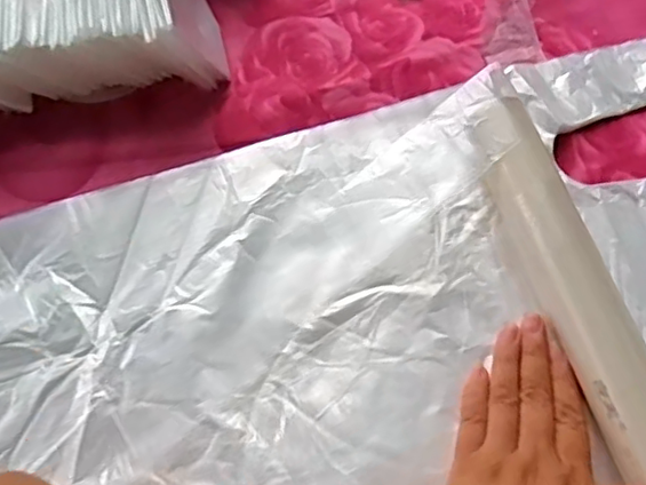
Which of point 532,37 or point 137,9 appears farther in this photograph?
point 532,37

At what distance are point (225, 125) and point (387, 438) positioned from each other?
21.3cm

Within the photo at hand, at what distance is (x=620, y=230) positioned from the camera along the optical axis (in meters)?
0.39

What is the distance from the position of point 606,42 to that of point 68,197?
14.33 inches

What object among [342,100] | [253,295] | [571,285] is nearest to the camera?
[571,285]

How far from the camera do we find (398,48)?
0.46 metres

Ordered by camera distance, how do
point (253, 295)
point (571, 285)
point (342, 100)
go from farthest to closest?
point (342, 100), point (253, 295), point (571, 285)

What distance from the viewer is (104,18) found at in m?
0.41

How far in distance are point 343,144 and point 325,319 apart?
112 mm

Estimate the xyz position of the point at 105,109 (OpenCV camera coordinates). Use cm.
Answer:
(-13.3, -8.5, 45.3)

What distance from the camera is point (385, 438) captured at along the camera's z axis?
0.36 metres

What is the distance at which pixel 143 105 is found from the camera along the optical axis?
45.3 centimetres

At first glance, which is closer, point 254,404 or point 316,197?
point 254,404

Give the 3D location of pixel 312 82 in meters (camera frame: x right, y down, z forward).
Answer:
(-0.005, -0.105, 0.449)

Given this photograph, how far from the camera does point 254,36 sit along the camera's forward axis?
0.47 m

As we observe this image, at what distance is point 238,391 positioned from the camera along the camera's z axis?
1.234 feet

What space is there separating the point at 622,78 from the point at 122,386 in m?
0.35

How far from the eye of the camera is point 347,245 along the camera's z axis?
40.2cm

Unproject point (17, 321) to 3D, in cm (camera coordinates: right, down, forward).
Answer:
(-16.0, 4.1, 40.3)

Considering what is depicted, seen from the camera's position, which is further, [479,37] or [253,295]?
[479,37]

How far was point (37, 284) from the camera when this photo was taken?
16.18 inches

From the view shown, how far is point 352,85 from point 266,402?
204mm

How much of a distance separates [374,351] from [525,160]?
0.14 m
